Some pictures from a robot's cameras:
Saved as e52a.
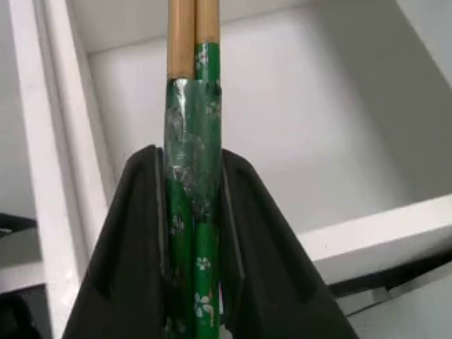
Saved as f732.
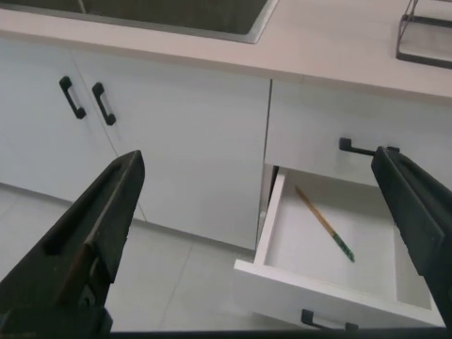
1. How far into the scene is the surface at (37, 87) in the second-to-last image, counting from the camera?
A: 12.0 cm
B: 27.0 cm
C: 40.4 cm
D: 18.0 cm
B
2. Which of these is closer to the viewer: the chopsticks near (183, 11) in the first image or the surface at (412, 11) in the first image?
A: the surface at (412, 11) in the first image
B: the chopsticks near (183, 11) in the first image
B
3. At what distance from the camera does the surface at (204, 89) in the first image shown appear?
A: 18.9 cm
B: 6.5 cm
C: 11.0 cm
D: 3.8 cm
C
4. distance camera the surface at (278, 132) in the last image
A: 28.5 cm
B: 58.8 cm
B
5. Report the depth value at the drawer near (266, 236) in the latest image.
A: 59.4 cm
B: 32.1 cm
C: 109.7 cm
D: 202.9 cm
A
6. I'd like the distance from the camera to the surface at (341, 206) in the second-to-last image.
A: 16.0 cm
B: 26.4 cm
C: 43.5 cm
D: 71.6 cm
C
